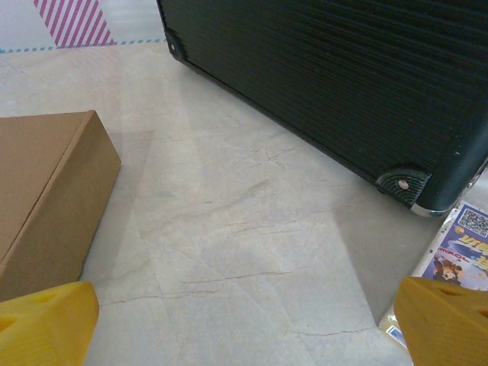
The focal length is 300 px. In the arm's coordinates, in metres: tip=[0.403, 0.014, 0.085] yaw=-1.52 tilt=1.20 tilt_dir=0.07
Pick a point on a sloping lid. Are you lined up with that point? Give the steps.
Sloping lid: at (34, 141)
Spot straight below the gripper: (255, 355)
Error right in the image ≈ -0.133 m
Error up in the image ≈ 0.110 m
Image right, in the arm's axes = (cos(yaw), sin(yaw)) = (cos(-1.52), sin(-1.52)) = (0.051, -0.999)
Image up, in the arm's axes = (-sin(yaw), cos(yaw)) = (0.999, 0.051)
Move = error right × image right + error up × image up = -0.133 × (0.051, -0.999) + 0.110 × (0.999, 0.051) = (0.103, 0.138) m
New position = tip + move = (0.403, 0.014) + (0.103, 0.138) = (0.506, 0.152) m
Distance to move = √(0.103² + 0.138²) = 0.172 m
Lined up (within 0.02 m)? 0.172 ≥ 0.02, so no
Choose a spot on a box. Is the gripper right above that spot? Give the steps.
Box: at (59, 160)
Spot straight below the gripper: (255, 355)
Error right in the image ≈ -0.108 m
Error up in the image ≈ 0.092 m
Image right, in the arm's axes = (cos(yaw), sin(yaw)) = (cos(-1.52), sin(-1.52)) = (0.051, -0.999)
Image up, in the arm's axes = (-sin(yaw), cos(yaw)) = (0.999, 0.051)
Move = error right × image right + error up × image up = -0.108 × (0.051, -0.999) + 0.092 × (0.999, 0.051) = (0.086, 0.113) m
New position = tip + move = (0.403, 0.014) + (0.086, 0.113) = (0.489, 0.127) m
Distance to move = √(0.086² + 0.113²) = 0.142 m
Lined up (within 0.02 m)? 0.142 ≥ 0.02, so no
